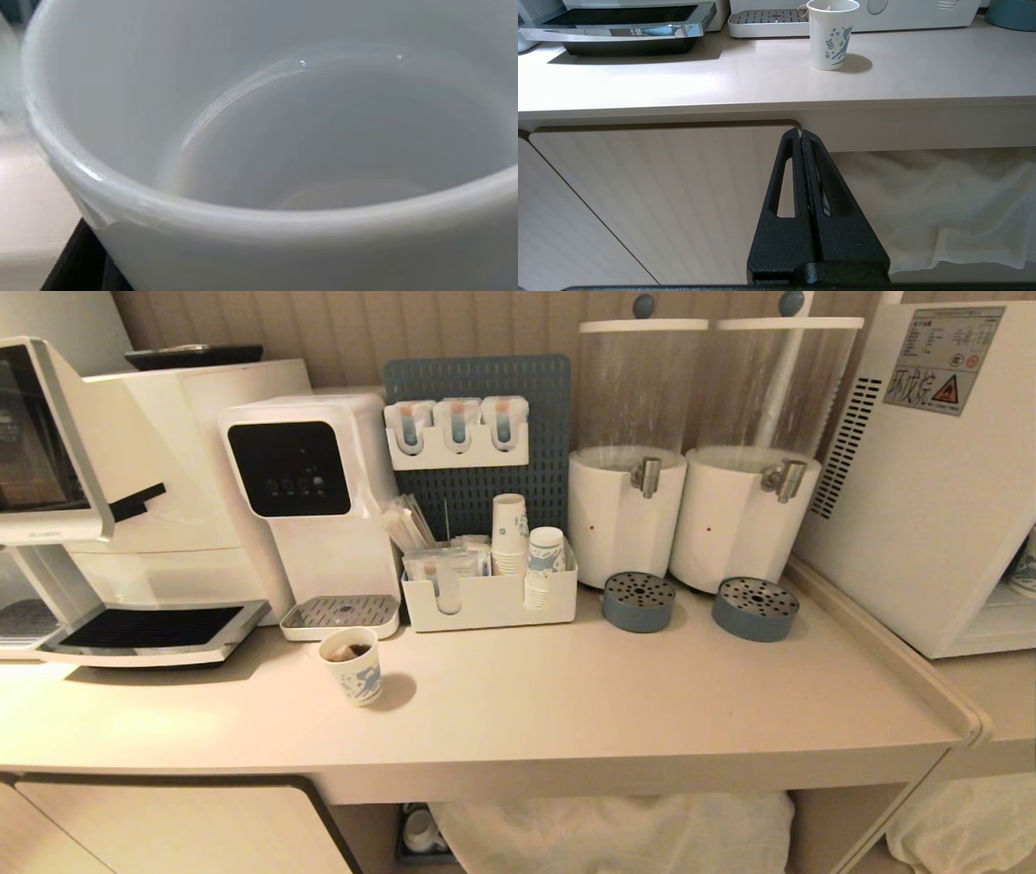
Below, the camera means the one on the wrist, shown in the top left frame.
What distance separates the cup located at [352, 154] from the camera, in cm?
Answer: 12.8
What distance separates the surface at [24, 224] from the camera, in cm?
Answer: 63.3
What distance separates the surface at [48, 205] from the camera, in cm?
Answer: 65.9
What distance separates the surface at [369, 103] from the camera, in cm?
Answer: 12.8
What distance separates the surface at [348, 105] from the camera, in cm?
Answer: 12.8
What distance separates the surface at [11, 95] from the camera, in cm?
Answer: 75.8
